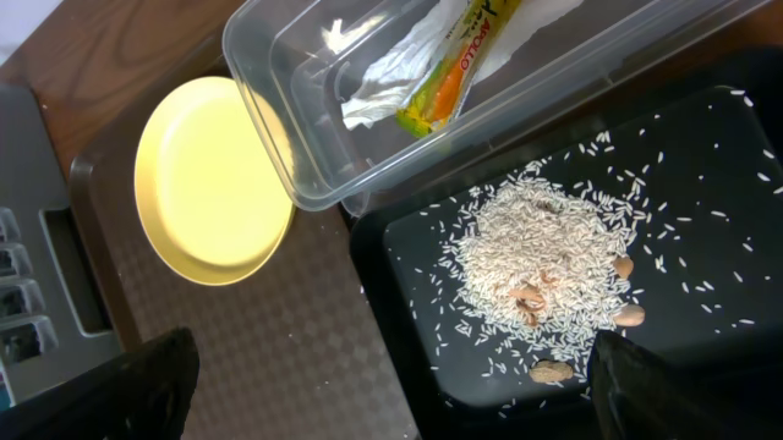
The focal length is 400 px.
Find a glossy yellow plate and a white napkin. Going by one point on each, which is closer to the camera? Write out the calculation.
Glossy yellow plate: pixel (213, 202), depth ≈ 37.3 cm
White napkin: pixel (395, 72), depth ≈ 28.4 cm
Compare the depths: 28.4 < 37.3
Closer to the camera: white napkin
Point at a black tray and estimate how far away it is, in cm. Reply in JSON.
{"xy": [678, 334], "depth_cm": 24.6}
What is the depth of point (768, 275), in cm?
22.8
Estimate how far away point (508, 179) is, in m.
0.277
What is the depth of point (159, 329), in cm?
41.0
